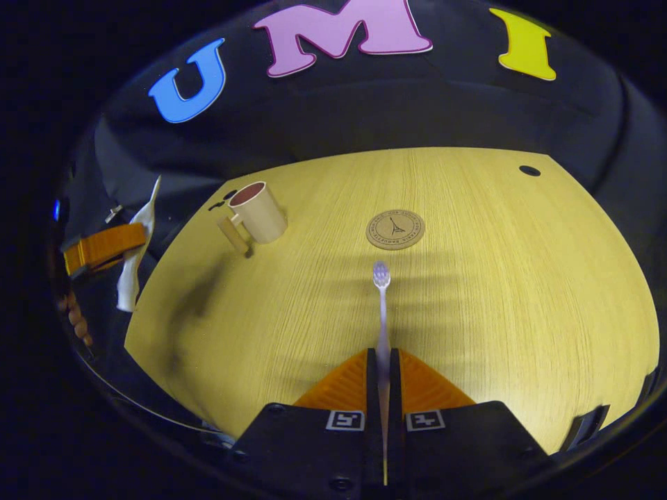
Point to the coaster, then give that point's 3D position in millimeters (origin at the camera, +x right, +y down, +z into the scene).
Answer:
[395, 229], at (93, -36, 325)

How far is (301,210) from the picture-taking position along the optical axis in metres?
0.444

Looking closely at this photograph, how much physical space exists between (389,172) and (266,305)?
39.0 centimetres

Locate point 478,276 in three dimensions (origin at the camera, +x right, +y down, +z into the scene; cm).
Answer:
(17.3, 3.5, 22.7)

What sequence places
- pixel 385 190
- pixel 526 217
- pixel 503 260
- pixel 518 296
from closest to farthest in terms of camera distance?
1. pixel 518 296
2. pixel 503 260
3. pixel 526 217
4. pixel 385 190

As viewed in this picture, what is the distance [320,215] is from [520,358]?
394mm

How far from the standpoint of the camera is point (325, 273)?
0.307m

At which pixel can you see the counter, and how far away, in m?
(519, 278), 0.202 m

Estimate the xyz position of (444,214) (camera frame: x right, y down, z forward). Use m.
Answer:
(0.173, -0.066, 0.319)

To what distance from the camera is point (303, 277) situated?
31.6cm

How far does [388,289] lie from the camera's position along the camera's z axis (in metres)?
0.258

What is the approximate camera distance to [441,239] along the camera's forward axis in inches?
11.23

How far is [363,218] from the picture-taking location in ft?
1.207

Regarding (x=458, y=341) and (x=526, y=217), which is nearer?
(x=458, y=341)

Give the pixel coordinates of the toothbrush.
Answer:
(382, 312)

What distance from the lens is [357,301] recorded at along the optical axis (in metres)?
0.261

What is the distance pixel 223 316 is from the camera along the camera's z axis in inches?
12.26

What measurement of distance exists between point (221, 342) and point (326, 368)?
175 millimetres

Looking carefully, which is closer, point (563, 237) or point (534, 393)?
point (534, 393)

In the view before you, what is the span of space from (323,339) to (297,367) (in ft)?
0.164

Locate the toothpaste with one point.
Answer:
(137, 257)

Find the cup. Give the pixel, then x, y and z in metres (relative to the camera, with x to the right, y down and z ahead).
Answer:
(260, 212), at (-0.122, -0.070, 0.354)
